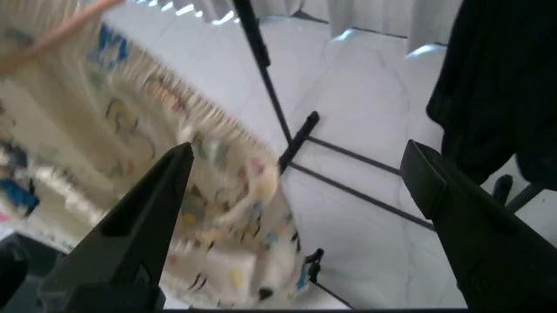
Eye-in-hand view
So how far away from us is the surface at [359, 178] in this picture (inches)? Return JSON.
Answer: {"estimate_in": 42.1}
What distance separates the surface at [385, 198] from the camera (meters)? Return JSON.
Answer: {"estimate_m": 1.003}
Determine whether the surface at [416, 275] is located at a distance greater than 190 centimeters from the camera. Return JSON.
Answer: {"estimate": false}
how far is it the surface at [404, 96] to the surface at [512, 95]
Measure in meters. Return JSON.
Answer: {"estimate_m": 0.876}
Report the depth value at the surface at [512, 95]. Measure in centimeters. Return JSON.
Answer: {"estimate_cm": 38.8}
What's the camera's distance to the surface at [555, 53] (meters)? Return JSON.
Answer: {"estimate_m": 0.299}
